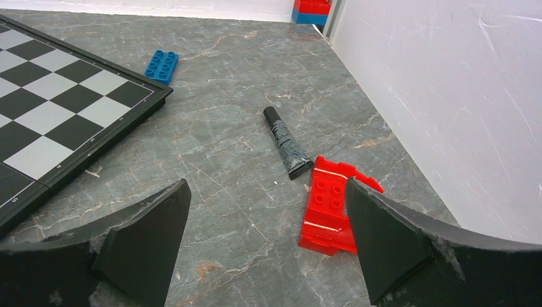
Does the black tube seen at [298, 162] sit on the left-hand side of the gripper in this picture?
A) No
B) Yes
A) No
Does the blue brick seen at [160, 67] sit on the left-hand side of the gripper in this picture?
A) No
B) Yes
B) Yes
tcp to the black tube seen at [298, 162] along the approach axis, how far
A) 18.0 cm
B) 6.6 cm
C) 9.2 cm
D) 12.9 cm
C) 9.2 cm
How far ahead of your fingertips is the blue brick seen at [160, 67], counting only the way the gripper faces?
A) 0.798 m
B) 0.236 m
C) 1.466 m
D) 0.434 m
B) 0.236 m
